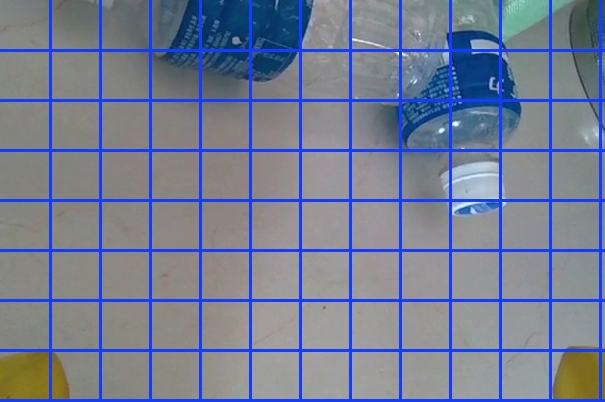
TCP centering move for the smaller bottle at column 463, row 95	Right: 7.7 centimetres; up: 1.1 centimetres.
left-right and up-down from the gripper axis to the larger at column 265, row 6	Left: 1.6 centimetres; up: 5.6 centimetres.
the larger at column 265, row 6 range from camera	17.9 centimetres.
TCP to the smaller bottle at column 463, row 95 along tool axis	16.9 centimetres.
